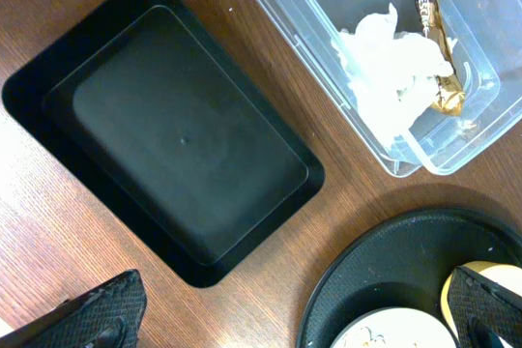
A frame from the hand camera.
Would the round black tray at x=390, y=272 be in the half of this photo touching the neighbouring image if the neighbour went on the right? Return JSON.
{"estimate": "yes"}
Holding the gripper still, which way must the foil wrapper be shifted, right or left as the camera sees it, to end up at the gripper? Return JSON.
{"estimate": "left"}
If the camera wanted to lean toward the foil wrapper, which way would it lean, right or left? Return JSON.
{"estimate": "right"}
